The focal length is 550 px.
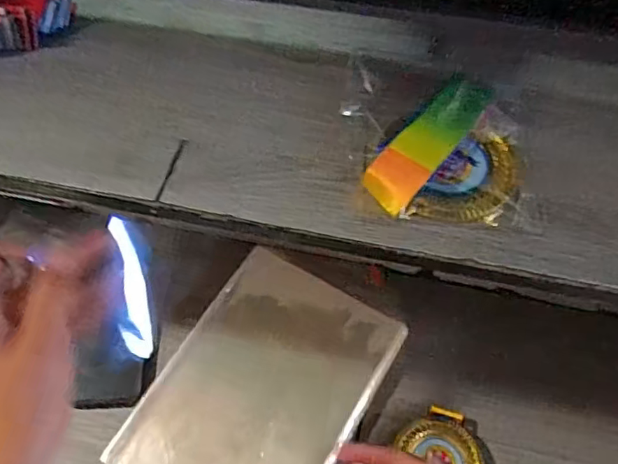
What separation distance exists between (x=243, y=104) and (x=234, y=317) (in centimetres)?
26.5

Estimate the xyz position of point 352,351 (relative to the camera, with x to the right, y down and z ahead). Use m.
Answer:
(0.043, 0.118, 0.546)

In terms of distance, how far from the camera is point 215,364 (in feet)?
1.780

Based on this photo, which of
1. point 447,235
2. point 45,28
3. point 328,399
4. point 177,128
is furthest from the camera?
point 328,399

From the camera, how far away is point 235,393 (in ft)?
1.745

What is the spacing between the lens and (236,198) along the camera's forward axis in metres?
0.319

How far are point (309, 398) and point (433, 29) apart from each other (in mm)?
343

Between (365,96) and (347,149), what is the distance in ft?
0.141

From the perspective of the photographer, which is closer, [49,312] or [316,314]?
[49,312]

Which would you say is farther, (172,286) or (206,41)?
(172,286)

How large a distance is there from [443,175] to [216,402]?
0.326 m

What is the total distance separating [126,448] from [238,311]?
0.533 ft

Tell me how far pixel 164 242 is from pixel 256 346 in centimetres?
14.5

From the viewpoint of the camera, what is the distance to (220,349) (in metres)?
0.549

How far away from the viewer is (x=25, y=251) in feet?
1.085

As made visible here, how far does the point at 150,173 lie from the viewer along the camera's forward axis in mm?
330

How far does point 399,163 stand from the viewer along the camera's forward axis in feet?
1.029

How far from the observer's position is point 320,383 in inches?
21.01

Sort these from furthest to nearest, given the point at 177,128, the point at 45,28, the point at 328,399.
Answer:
the point at 328,399 → the point at 45,28 → the point at 177,128

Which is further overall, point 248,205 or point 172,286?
point 172,286

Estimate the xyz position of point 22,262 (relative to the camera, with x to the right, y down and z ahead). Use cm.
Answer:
(-17.0, 1.8, 32.9)

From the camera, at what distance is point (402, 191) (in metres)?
0.309

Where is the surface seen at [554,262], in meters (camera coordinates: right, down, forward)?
(0.132, 0.016, 0.297)
